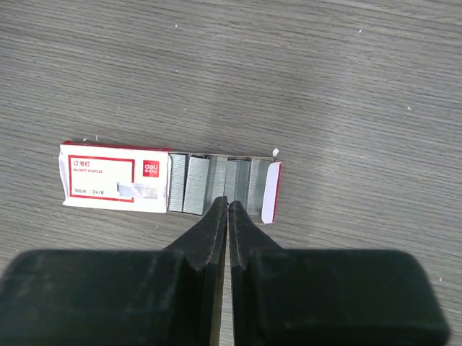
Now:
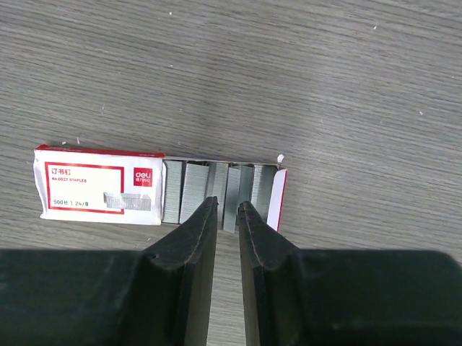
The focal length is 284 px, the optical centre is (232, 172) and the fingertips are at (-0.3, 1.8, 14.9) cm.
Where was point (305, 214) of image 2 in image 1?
[300, 205]
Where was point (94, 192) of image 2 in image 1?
[108, 182]
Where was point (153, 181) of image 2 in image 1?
[160, 172]
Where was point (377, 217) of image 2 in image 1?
[370, 209]
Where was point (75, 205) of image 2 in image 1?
[92, 194]
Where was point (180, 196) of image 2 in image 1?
[183, 186]
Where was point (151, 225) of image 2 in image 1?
[157, 213]
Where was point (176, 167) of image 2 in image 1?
[180, 160]
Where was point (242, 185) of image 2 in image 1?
[240, 177]
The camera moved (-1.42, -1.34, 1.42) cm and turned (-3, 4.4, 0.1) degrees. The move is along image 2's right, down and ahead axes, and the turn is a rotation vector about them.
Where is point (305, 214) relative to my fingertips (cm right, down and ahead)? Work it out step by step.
In image 1: (300, 205)
Lens distortion: small
Without the rotation = (300, 205) rotated by (3, -4.4, -0.1) degrees = (277, 190)
Disparity in x = 277 − 305 = -28 px
Pixels from centre = 277 − 232 = 45 px
Depth = (focal length × move right − pixels from centre × move ahead) ÷ disparity = (284 × (-1.42) − 45 × 1.42) ÷ (-28) = (-403.28 − 63.9) ÷ (-28) = -467.18 ÷ (-28) = 16.7 cm
Right of the camera = (x − centre x) × depth ÷ focal length = (305 − 232) × 16.7 ÷ 284 = 4.3 cm
Down from the camera = (y − centre y) × depth ÷ focal length = (214 − 172) × 16.7 ÷ 284 = 2.5 cm
Offset = (right, down, depth) − fingertips = (4.3, 2.5, 16.7) − (-0.3, 1.8, 14.9) = (4.6, 0.7, 1.8) cm
Between the fingers? maybe
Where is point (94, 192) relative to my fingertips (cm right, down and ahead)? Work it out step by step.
In image 1: (108, 182)
Lens distortion: small
Without the rotation = (108, 182) rotated by (3, -4.4, -0.1) degrees = (81, 167)
Disparity in y = 167 − 192 = -25 px
Pixels from centre = 167 − 172 = -5 px
Depth = (focal length × move down − pixels from centre × move ahead) ÷ disparity = (284 × (-1.34) − (-5) × 1.42) ÷ (-25) = (-380.56 − (-7.1)) ÷ (-25) = -373.46 ÷ (-25) = 14.9 cm
Right of the camera = (x − centre x) × depth ÷ focal length = (94 − 232) × 14.9 ÷ 284 = -7.2 cm
Down from the camera = (y − centre y) × depth ÷ focal length = (192 − 172) × 14.9 ÷ 284 = 1.0 cm
Offset = (right, down, depth) − fingertips = (-7.2, 1.0, 14.9) − (-0.3, 1.8, 14.9) = (-6.9, -0.8, 0.0) cm
Between the fingers? no
